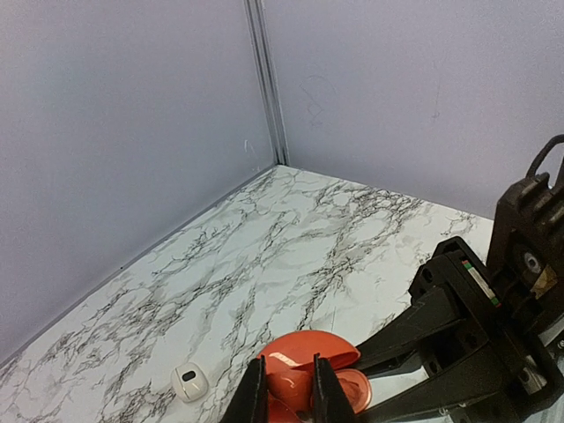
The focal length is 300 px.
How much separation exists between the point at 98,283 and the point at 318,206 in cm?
51.6

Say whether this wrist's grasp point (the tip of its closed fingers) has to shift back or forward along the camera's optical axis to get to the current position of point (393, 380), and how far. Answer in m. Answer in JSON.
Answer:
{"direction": "forward", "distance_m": 0.219}

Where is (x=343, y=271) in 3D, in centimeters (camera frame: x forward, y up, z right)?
(47.6, -8.9, 9.1)

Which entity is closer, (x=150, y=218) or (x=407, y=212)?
(x=407, y=212)

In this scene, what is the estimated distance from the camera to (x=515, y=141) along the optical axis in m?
0.445

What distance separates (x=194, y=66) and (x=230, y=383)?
2.077 feet

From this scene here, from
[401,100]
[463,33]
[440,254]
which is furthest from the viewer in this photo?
[401,100]

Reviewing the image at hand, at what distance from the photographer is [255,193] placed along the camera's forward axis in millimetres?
736

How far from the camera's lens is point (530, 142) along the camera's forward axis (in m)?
0.422

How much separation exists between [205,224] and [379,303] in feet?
1.376

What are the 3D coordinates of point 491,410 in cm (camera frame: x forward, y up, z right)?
(10.2, -9.5, 10.1)

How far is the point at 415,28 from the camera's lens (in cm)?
46.1

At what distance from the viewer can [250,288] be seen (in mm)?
478

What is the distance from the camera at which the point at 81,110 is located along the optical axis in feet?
1.460

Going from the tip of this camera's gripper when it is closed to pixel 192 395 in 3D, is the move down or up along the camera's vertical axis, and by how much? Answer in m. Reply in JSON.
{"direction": "down", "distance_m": 0.170}

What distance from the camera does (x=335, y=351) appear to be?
104 millimetres

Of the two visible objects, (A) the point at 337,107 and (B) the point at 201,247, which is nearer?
(B) the point at 201,247

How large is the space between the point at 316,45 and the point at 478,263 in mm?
656

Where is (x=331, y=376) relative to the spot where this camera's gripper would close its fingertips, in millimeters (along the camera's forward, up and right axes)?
(-15, 6, 12)

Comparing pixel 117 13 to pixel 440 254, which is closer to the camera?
pixel 440 254

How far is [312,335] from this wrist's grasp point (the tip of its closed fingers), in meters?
0.020

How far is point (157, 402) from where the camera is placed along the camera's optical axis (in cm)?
32.4

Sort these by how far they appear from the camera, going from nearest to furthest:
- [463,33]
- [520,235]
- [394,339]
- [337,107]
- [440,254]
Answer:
[520,235]
[394,339]
[440,254]
[463,33]
[337,107]

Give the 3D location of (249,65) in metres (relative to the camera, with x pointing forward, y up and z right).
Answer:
(0.715, 0.402, -0.099)

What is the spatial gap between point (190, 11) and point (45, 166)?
455 millimetres

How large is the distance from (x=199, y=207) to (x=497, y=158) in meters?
0.691

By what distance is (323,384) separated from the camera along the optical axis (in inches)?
2.92
